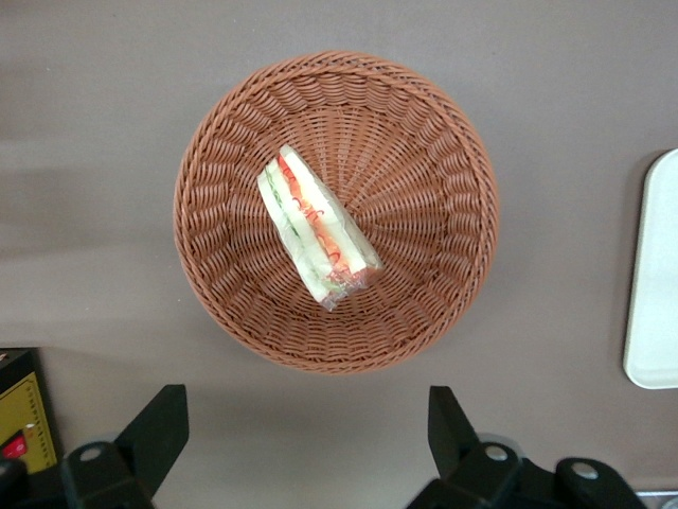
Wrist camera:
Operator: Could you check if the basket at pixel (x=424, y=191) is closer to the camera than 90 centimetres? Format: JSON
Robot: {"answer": true}
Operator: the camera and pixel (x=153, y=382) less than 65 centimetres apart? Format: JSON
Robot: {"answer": true}
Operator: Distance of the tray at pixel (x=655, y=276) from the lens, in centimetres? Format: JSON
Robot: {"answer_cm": 43.6}
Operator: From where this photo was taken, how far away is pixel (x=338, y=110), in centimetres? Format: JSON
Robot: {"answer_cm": 38.3}
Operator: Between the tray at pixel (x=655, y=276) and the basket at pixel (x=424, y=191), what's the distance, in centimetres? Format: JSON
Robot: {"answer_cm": 27.1}
